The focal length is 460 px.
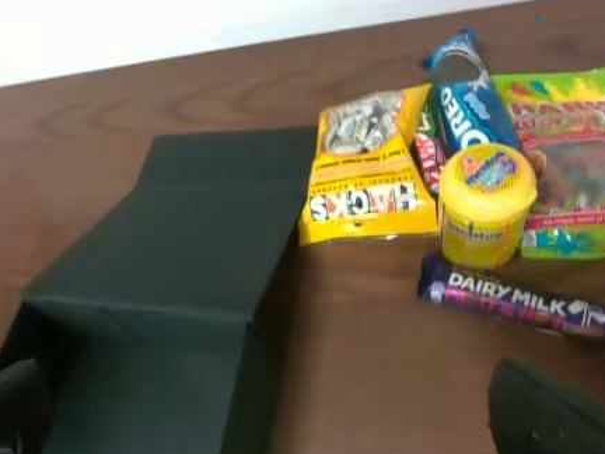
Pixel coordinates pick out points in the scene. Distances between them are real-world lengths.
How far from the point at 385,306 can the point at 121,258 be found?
21.9 centimetres

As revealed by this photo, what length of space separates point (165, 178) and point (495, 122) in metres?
0.321

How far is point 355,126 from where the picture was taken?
0.415 meters

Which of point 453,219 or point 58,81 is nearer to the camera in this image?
point 453,219

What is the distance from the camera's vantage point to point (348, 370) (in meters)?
0.338

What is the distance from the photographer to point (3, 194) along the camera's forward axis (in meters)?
0.534

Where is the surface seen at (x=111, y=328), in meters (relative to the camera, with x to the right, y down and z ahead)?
(-0.155, 0.082, 0.356)

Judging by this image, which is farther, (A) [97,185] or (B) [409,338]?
(A) [97,185]

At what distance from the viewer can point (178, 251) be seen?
1.226 feet

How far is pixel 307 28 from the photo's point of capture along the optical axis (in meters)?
0.579

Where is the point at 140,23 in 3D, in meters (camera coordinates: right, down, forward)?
(-0.216, -0.272, 0.588)

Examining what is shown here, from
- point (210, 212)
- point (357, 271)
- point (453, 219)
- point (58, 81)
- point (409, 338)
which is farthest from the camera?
point (58, 81)

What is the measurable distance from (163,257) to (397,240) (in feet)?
0.638

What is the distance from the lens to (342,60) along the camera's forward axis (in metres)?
0.521

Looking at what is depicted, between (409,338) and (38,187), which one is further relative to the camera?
(38,187)

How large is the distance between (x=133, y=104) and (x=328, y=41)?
0.257m

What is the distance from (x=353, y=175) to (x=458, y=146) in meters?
0.087

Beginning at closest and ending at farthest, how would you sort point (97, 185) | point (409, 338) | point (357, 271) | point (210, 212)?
point (409, 338), point (357, 271), point (210, 212), point (97, 185)

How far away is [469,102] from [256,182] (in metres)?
0.204

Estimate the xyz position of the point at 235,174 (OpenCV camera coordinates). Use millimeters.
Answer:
(-69, -54, 464)

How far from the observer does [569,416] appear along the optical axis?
7.4 cm

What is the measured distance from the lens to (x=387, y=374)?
0.331 metres

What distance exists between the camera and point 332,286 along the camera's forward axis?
376mm
